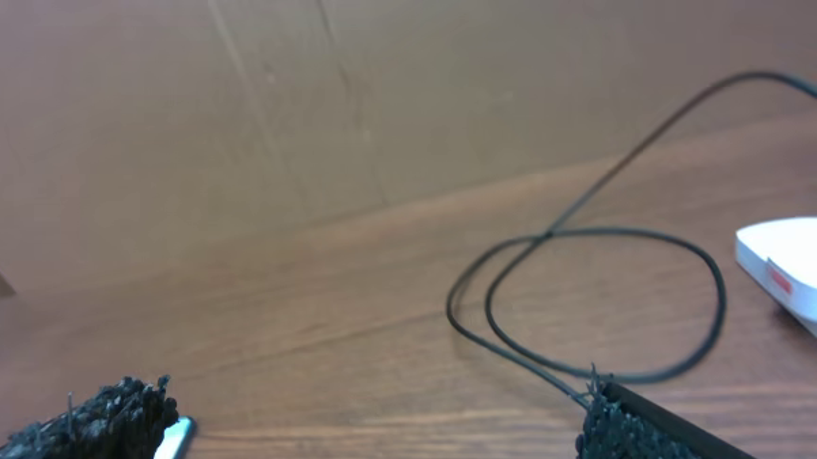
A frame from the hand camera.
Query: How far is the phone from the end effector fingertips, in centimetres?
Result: 33.1
